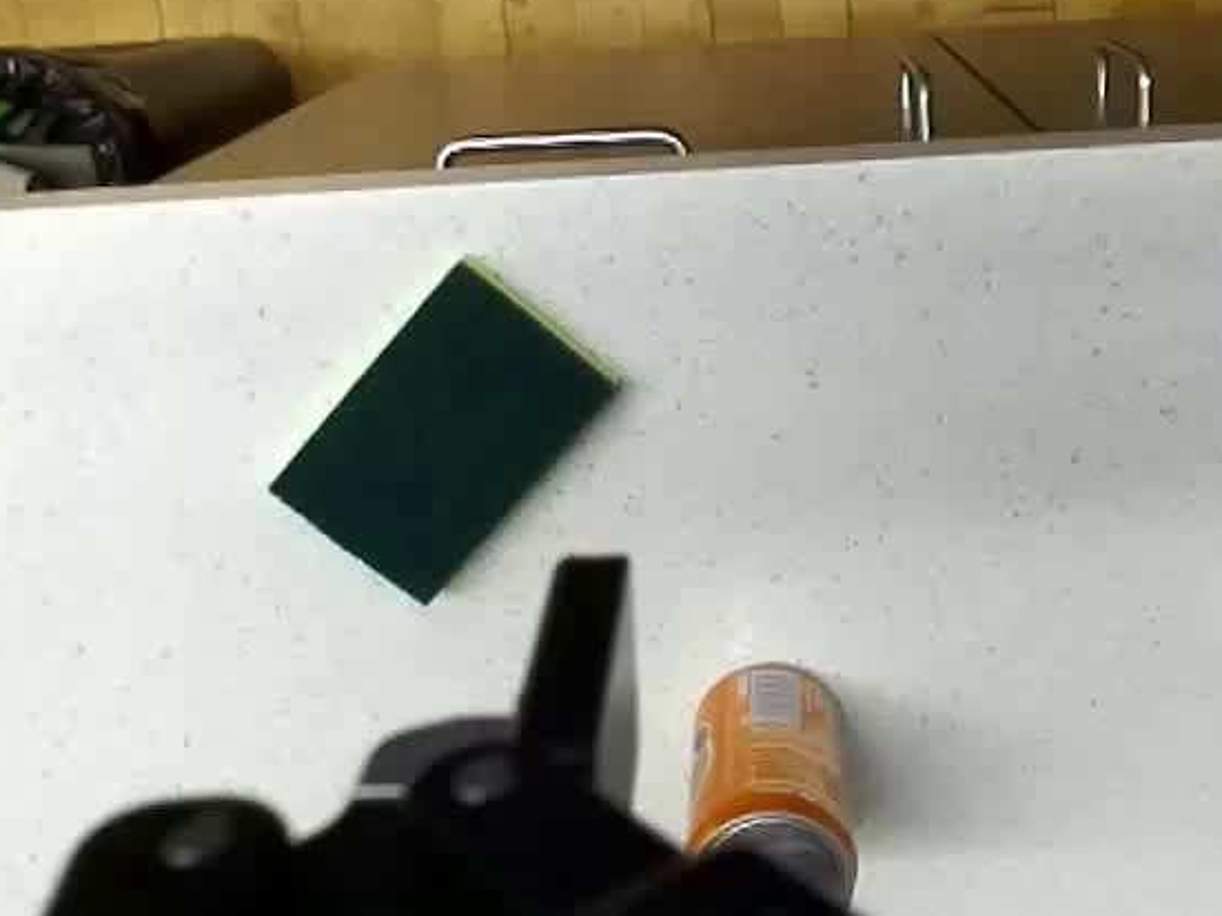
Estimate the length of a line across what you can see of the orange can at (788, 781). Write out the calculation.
Real size ≈ 5.2 cm
Endpoints: (693, 778), (846, 784)
Apparent size = √((846 - 693)² + (784 - 778)²) = 153 px
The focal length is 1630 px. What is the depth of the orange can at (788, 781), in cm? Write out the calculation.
Distance from the camera = focal length × real size / apparent size = 1630 × 5.2 / 153 = 55.4 cm
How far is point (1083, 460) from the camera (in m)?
0.591
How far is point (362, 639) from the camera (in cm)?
61.2
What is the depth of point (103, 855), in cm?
10.7
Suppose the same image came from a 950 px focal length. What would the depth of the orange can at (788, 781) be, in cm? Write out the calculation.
Distance from the camera = focal length × real size / apparent size = 950 × 5.2 / 153 = 32.3 cm
